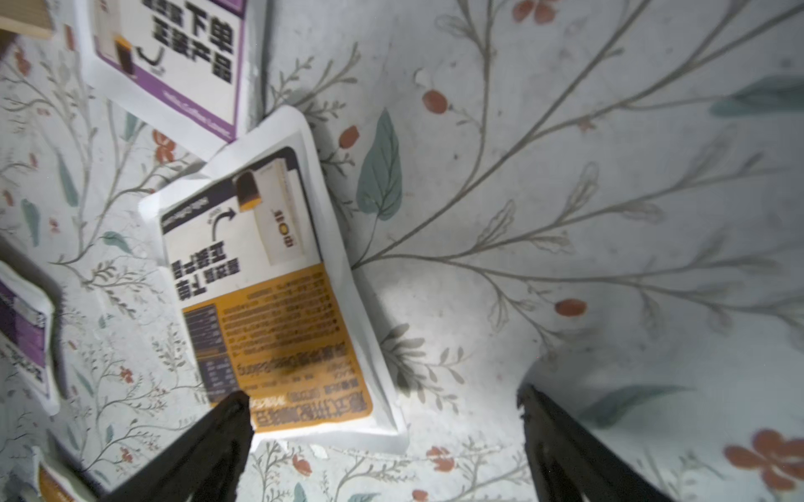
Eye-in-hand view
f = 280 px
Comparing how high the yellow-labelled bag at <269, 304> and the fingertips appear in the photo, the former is higher.
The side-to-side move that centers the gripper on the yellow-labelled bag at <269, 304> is 5 centimeters left.
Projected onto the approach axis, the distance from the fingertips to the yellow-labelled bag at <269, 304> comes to 3 centimeters.
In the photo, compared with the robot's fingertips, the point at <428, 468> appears lower.
